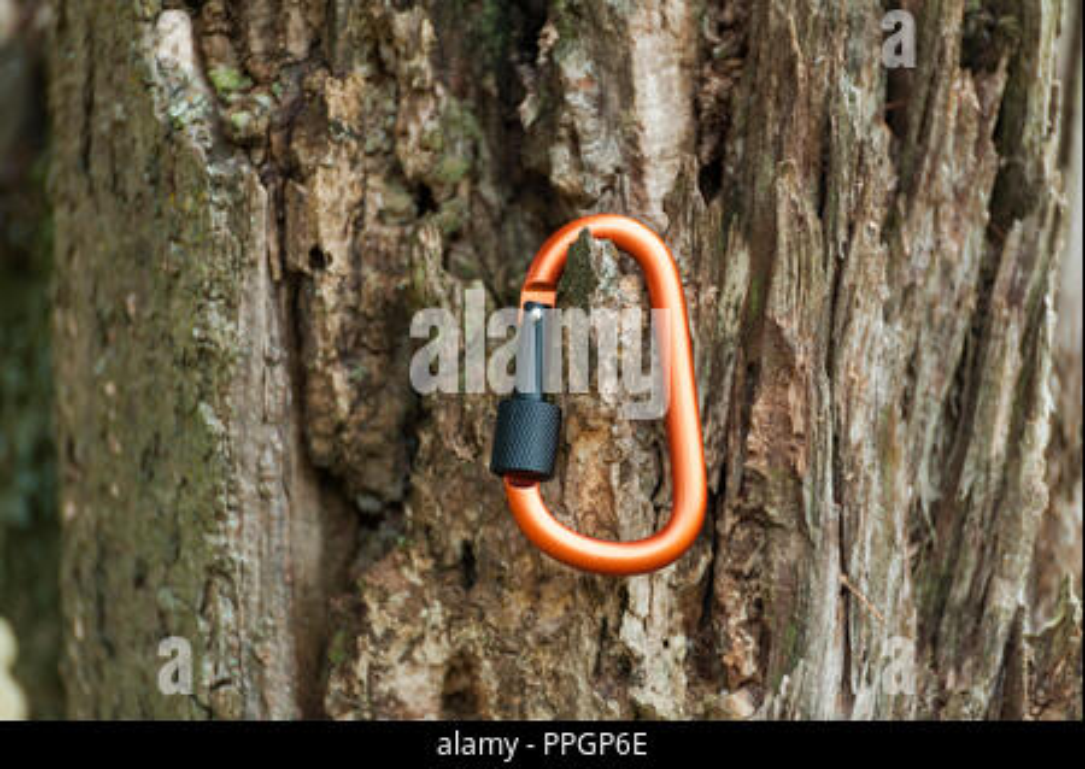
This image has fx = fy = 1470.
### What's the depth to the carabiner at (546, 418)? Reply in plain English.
Around 32.4 cm.

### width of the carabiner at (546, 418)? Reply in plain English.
Best guess: 4.4 cm.

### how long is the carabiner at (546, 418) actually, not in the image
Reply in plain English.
Looks like 7.9 cm.

